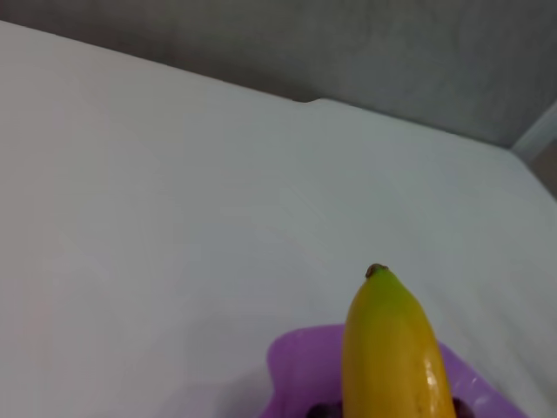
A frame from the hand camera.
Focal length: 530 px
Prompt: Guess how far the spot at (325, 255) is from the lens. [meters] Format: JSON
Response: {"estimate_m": 0.396}

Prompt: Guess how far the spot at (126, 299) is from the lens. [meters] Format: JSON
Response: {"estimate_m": 0.286}

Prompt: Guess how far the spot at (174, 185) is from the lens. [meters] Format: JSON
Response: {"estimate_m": 0.365}

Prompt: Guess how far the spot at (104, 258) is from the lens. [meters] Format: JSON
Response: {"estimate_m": 0.296}

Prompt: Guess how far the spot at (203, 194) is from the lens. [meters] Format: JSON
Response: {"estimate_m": 0.373}

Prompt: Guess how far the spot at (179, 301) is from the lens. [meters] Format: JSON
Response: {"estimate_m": 0.302}

